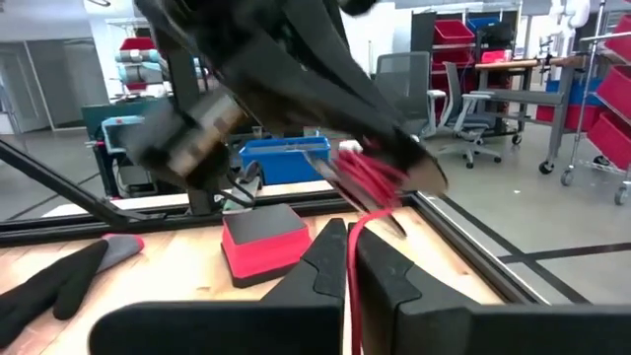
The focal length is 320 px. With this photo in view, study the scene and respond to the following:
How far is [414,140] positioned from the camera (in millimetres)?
139

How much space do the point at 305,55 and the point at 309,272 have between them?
123 millimetres

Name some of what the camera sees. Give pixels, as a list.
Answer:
- red cord (370, 182)

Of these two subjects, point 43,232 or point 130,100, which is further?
point 130,100

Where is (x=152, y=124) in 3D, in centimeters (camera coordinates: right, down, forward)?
(-7.9, -2.6, 15.3)

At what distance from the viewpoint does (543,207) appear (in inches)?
86.49

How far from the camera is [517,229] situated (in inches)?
76.73

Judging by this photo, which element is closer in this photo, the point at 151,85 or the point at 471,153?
the point at 151,85

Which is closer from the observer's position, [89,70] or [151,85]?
[151,85]

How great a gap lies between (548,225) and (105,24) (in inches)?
205.51

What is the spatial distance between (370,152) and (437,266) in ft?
0.975

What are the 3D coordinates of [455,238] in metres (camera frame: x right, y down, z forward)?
(0.185, 0.078, 0.423)

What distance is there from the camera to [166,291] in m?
0.381

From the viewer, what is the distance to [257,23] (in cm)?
15.9

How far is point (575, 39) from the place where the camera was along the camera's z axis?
8.174 feet

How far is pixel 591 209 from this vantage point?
2131mm

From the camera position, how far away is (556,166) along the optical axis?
2840 millimetres

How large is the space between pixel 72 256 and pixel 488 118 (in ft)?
11.817
